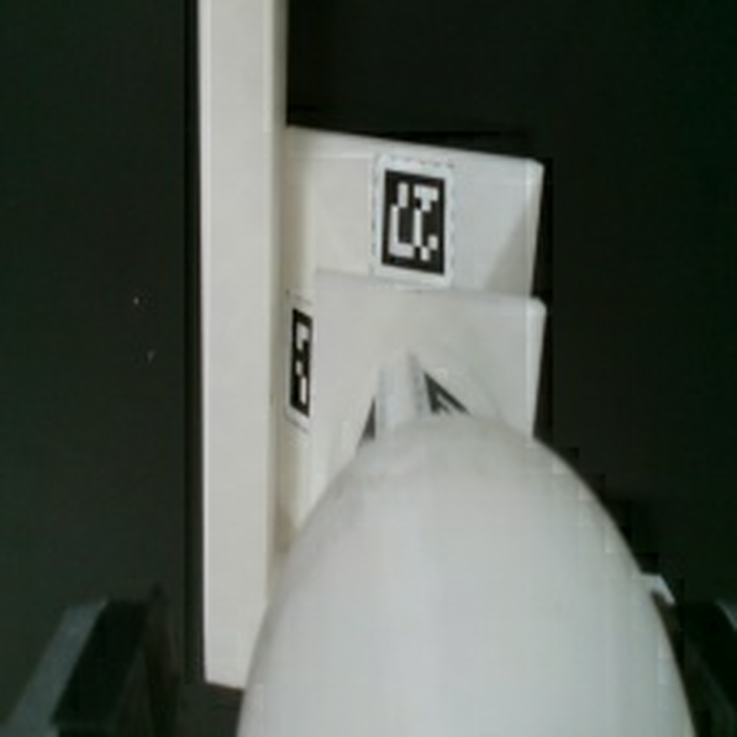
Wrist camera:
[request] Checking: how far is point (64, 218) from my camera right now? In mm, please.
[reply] 183
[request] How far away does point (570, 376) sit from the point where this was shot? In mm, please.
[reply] 196
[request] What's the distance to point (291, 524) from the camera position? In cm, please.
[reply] 19.1
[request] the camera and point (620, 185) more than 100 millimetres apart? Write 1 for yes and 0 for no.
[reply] 1
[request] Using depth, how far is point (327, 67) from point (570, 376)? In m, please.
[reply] 0.109
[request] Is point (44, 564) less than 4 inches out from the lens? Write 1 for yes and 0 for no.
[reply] 0
